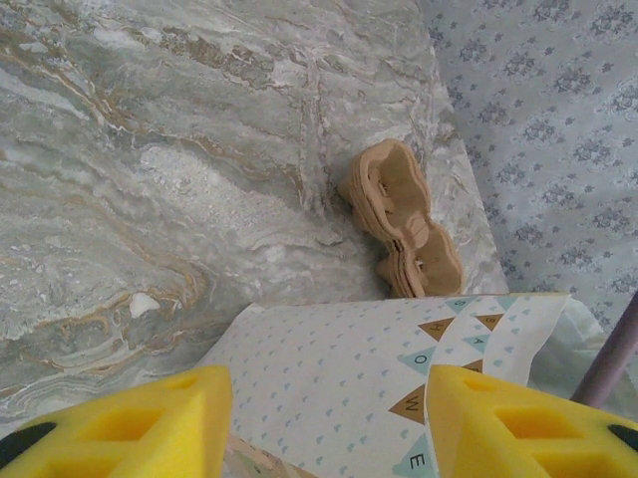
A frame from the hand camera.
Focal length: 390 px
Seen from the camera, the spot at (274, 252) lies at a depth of 39.1 centimeters.
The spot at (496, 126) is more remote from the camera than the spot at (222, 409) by 62.0 centimeters.
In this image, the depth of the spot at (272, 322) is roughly 28.7 centimeters.
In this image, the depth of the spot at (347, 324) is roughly 23.3 centimeters.
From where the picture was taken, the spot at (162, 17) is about 35.1 centimeters away.
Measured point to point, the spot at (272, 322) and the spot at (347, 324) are 7.6 centimeters apart.
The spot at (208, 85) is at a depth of 37.2 centimeters.
